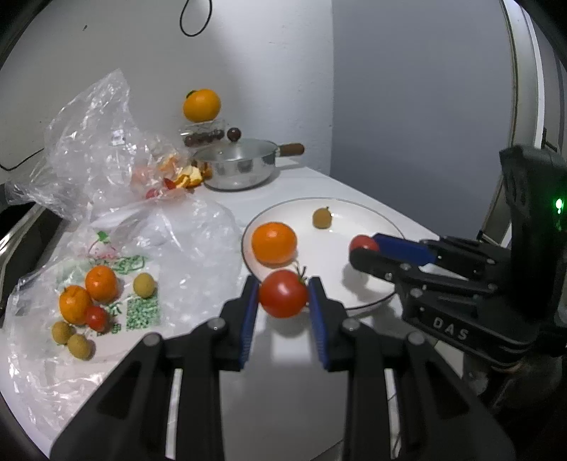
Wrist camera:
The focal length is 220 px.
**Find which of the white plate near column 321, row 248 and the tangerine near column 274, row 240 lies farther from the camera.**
white plate

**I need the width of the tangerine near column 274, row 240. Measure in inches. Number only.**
1.7

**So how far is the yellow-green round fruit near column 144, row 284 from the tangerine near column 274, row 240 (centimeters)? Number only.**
13.8

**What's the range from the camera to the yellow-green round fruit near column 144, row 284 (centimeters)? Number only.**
18.0

